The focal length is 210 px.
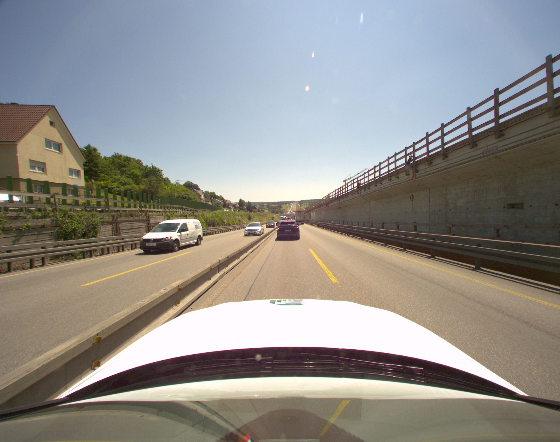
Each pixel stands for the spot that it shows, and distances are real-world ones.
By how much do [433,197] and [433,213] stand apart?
0.98 meters

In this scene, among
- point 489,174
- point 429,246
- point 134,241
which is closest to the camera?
point 429,246

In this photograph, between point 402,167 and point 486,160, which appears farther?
point 402,167

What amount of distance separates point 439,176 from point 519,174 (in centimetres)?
347

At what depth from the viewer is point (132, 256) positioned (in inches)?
407

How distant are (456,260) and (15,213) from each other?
686 inches

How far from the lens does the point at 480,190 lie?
32.5 ft

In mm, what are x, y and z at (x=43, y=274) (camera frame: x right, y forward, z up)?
(-7841, 6841, -1759)

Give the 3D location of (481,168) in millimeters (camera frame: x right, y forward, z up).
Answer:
(8774, 9300, 2229)

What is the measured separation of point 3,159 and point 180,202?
52.9 ft

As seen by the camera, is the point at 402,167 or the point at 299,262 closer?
the point at 299,262

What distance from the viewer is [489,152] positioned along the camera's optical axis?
8396mm

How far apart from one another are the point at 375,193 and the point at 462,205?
350 inches

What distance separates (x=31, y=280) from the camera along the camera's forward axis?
602 centimetres

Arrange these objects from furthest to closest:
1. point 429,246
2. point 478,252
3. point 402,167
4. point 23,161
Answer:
point 23,161 > point 402,167 > point 429,246 > point 478,252

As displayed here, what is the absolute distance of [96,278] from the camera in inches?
245

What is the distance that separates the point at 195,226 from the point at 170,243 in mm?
2668

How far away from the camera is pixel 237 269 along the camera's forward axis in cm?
665

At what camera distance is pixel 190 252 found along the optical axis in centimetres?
1102

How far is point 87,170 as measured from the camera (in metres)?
38.6

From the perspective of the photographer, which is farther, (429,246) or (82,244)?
(82,244)

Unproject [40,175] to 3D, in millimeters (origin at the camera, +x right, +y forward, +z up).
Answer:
(-26133, 22477, 4716)

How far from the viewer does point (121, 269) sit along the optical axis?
7.13 metres
